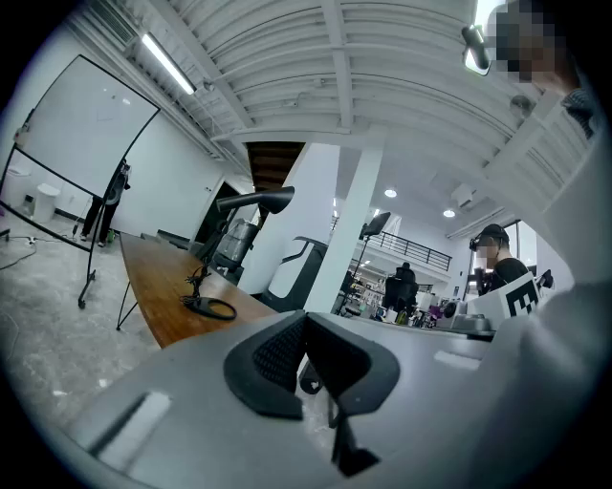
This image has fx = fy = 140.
What margin of depth does the surface at (235,149) have over the lamp near (256,201)? Tell me briefly.
Around 7.5 feet, I think.
What margin of depth does the surface at (245,264) have over the surface at (342,241)? Tell me briefly.
Around 3.9 feet, I think.
What margin of depth does the surface at (244,235) have over the surface at (304,108)? Tell me briefly.
Around 4.0 feet, I think.
What margin of depth does the surface at (173,226) have over the surface at (188,138)? Tell me briefly.
Around 1.7 feet, I think.
